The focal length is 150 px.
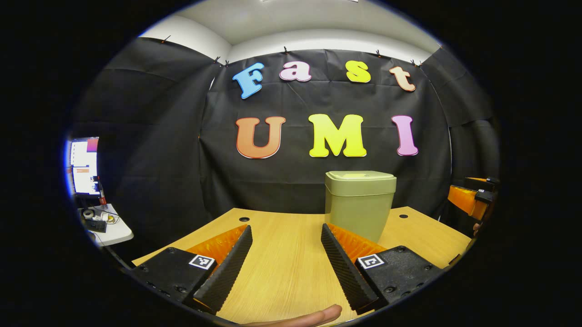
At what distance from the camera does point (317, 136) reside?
0.787 meters

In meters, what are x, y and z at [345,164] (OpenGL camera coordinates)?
(0.310, 0.019, -0.769)

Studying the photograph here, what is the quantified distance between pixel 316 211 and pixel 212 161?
2.300 ft

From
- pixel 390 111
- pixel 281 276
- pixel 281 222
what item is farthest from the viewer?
pixel 390 111

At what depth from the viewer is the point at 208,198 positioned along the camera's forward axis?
0.816 meters

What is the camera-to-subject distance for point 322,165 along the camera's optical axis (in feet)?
2.529

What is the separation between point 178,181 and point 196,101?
0.632 m

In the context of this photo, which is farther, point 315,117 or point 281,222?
point 315,117

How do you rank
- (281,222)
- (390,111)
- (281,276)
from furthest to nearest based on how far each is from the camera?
1. (390,111)
2. (281,222)
3. (281,276)

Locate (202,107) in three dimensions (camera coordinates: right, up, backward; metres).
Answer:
(-0.626, 0.489, -0.819)

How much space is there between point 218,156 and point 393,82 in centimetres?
131.4

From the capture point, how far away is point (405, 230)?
0.339 m

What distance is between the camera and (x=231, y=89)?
0.812 metres

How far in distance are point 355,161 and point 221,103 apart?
0.944m

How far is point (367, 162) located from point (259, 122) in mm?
678

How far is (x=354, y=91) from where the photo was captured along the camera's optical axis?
0.781 meters

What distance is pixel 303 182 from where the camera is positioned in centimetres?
77.2

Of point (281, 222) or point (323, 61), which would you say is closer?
point (281, 222)

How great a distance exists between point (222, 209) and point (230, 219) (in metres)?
0.289

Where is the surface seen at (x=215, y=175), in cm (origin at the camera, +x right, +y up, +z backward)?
(-45.0, -5.1, -79.9)

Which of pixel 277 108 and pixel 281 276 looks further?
pixel 277 108

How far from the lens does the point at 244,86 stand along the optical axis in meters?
0.818

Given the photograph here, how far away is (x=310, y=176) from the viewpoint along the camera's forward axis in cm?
77.1
